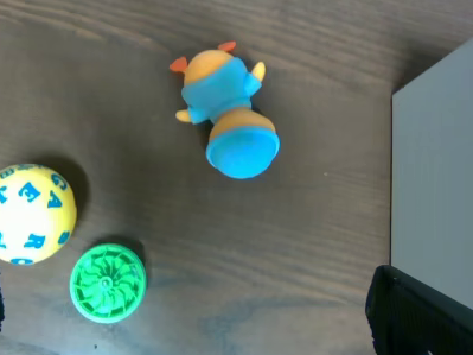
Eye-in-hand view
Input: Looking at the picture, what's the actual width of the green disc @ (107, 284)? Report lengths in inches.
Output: 2.0 inches
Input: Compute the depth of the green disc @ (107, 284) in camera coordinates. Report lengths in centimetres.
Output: Roughly 25.8 centimetres from the viewpoint.
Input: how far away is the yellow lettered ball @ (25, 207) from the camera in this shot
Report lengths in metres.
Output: It's about 0.235 metres away.
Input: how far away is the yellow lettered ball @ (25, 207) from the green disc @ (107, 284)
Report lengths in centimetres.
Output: roughly 7.5 centimetres
